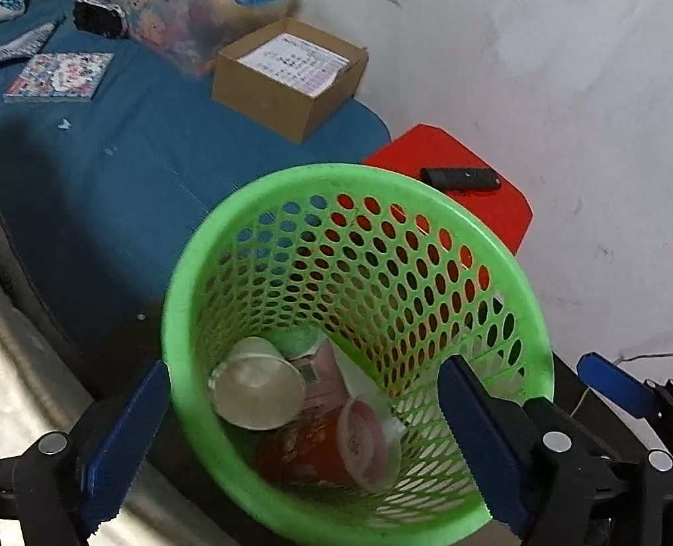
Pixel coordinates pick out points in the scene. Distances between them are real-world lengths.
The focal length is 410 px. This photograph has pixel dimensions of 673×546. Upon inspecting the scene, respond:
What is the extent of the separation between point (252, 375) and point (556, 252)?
71.3 cm

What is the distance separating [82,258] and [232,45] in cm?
46.7

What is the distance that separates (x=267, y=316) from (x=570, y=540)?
1.267 ft

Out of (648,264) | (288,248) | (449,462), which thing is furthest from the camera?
(648,264)

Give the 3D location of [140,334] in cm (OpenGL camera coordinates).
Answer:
(-23.3, -7.6, -44.5)

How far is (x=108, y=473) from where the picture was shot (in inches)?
2.59

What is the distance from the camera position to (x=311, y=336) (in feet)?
1.51

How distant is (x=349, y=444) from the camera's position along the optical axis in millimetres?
311

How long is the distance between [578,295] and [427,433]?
646 millimetres

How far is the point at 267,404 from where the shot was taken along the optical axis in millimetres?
328

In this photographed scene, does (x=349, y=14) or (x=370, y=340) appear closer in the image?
(x=370, y=340)

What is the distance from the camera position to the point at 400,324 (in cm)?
41.9

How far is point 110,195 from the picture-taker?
1.738 ft

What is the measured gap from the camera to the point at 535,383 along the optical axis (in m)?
0.27

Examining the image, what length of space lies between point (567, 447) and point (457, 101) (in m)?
0.78

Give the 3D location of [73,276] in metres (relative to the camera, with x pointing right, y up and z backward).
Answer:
(-0.344, -0.008, -0.457)

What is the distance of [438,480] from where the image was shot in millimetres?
274

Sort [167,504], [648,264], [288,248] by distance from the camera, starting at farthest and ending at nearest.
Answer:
[648,264] → [288,248] → [167,504]

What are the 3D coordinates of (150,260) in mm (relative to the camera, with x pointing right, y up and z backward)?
(-246, 15, -501)

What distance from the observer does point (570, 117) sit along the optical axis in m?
0.61

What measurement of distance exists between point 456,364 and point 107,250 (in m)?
0.51

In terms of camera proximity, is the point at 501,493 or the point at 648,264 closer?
the point at 501,493

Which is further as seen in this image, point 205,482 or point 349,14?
point 349,14
